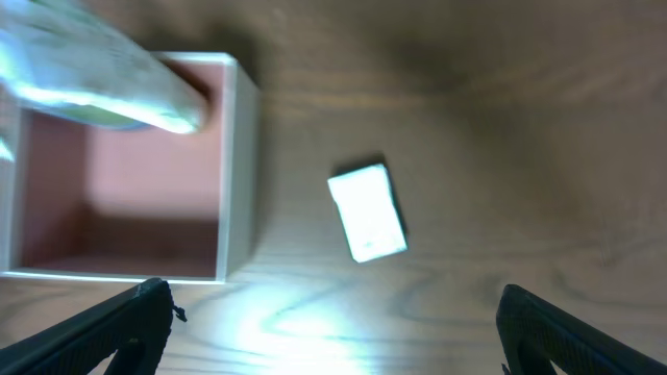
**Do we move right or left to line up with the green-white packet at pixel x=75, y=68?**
Left for the green-white packet at pixel x=75, y=68.

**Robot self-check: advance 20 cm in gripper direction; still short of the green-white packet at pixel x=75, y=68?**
No

